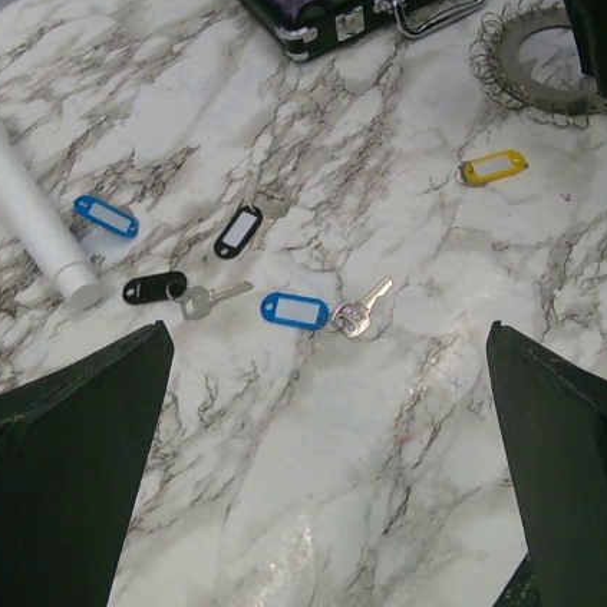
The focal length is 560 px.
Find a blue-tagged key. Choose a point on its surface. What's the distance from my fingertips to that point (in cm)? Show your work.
Where the fingertips would meet: at (327, 340), depth: about 14.9 cm
Blue-tagged key: at (281, 309), depth: about 39.2 cm
Ahead = object depth - fingertip depth = 39.2 - 14.9 = 24.3 cm
Right of the fingertips: about -4.2 cm
Down from the fingertips: about 0.9 cm
Straight-line distance = sqrt(ahead^2 + right^2 + down^2) = sqrt(24.3^2 + (-4.2)^2 + 0.9^2) = 24.7 cm
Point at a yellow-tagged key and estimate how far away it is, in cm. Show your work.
Location: (492, 168)
Opposite edges: (463, 176), (524, 159)
Apparent size = sqrt((524 - 463)^2 + (176 - 159)^2) = 63 px
Actual size: about 5.1 cm
Distance from the camera = focal length * actual size / apparent size = 560 * 5.1 / 63 = 45.3 cm
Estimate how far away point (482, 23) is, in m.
0.53
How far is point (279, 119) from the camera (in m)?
0.49
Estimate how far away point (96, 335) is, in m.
0.40
